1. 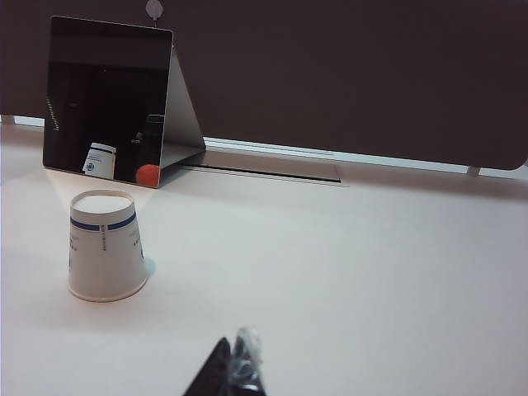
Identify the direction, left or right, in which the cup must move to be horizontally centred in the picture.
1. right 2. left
1
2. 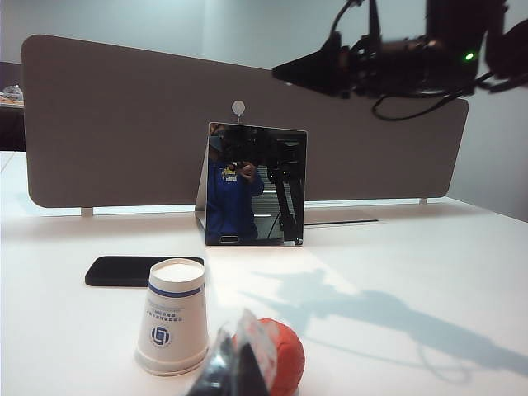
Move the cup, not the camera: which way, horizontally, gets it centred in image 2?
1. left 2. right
2
